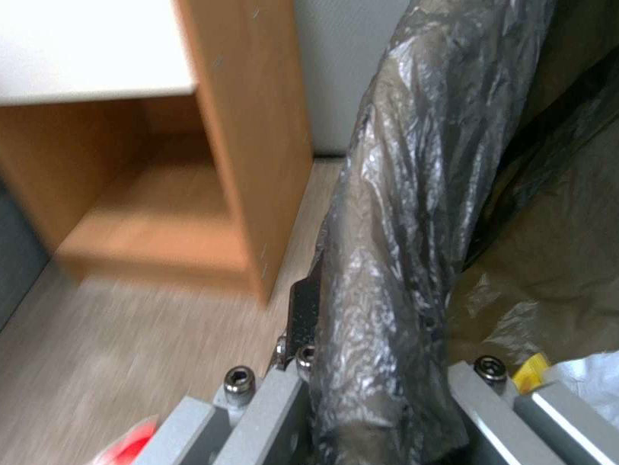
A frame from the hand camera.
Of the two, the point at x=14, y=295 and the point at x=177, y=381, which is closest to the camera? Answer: point at x=177, y=381
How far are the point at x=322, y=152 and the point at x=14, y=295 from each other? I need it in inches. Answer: 21.6
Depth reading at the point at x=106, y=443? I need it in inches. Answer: 18.1
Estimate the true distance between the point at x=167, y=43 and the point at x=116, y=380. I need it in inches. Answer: 13.5
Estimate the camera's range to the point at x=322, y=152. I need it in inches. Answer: 28.8
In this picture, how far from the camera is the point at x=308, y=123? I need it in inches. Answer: 27.4
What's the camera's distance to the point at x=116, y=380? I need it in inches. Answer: 20.0
